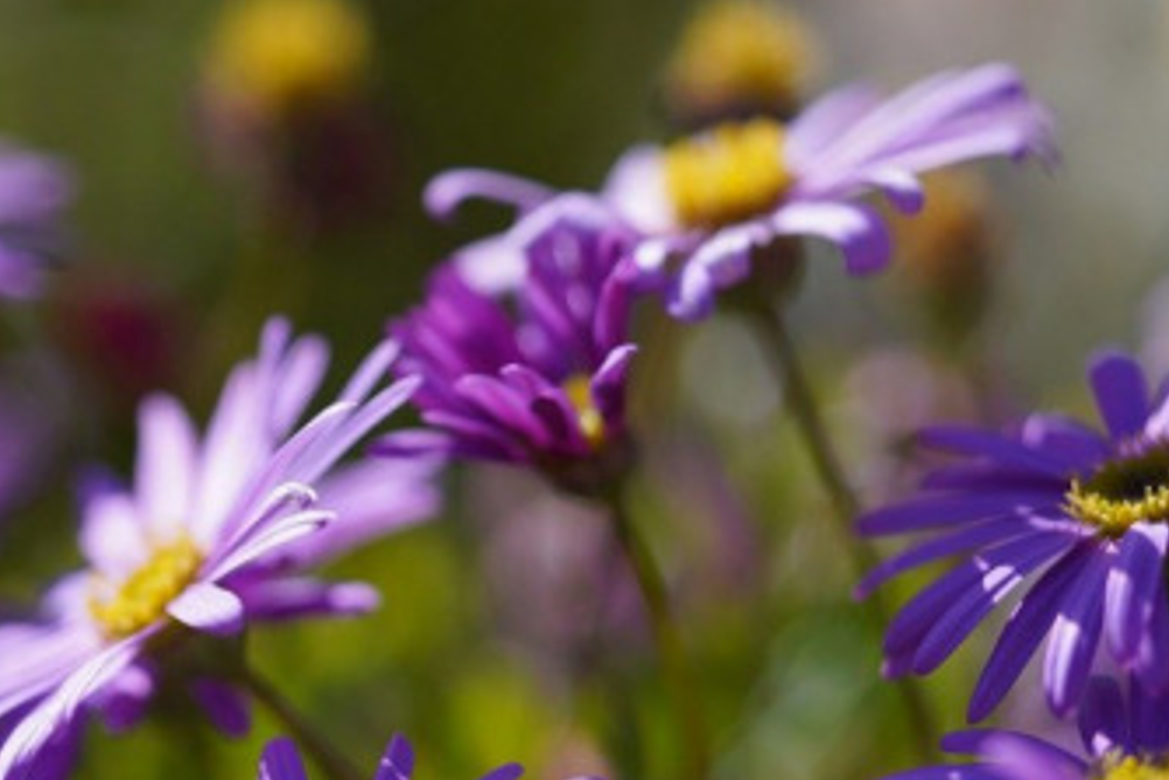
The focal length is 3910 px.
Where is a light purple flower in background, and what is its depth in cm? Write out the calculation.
Location: (775, 183)
Opposite edges: (460, 260), (1048, 120)
Apparent size = √((1048 − 460)² + (260 − 120)²) = 604 px
Physical size ≈ 3.3 cm
Depth = focal length × physical size / apparent size = 3910 × 3.3 / 604 = 21.4 cm
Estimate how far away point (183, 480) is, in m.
0.217
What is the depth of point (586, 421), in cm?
20.1
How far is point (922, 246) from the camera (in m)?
0.264
